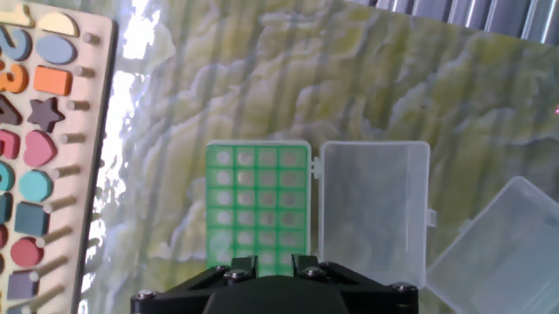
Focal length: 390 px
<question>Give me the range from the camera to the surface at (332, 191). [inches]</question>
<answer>17.7 inches</answer>
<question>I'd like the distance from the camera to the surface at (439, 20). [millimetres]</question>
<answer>425 millimetres</answer>
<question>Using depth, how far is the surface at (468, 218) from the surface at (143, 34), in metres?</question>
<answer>0.421 metres</answer>
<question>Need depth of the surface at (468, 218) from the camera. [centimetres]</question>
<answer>44.0 centimetres</answer>
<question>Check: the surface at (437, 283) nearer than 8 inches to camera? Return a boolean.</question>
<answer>false</answer>
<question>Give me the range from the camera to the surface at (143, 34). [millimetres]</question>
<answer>453 millimetres</answer>
